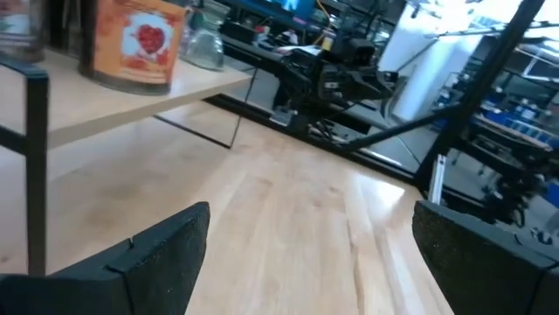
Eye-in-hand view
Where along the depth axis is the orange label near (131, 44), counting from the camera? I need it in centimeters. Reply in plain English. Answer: 21.8 centimeters or so.
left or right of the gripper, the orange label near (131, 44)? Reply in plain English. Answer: I'm going with left.
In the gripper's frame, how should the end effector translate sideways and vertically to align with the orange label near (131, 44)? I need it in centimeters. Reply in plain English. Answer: Move 12.8 centimeters left and 6.6 centimeters up.
